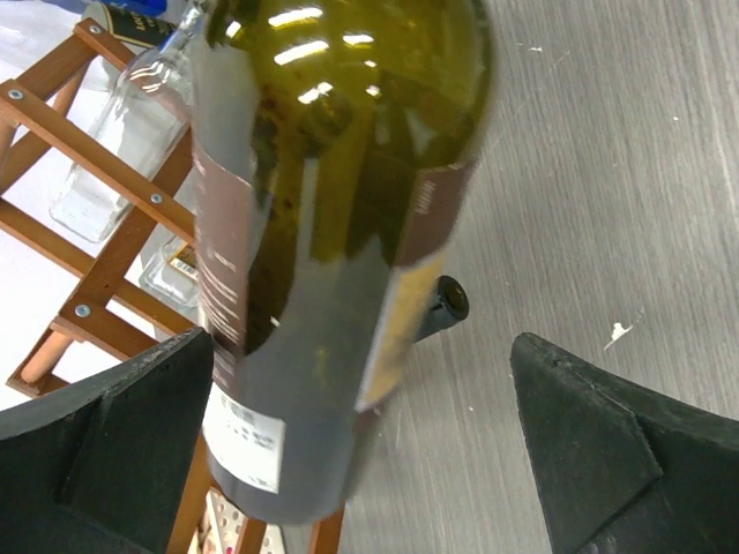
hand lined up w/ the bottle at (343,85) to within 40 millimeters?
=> no
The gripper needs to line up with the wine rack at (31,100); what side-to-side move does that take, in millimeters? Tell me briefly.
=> 217 millimeters left or so.
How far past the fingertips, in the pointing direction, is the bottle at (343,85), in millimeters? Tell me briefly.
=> 7 millimeters in the pointing direction.
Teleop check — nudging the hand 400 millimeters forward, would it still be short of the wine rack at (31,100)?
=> no
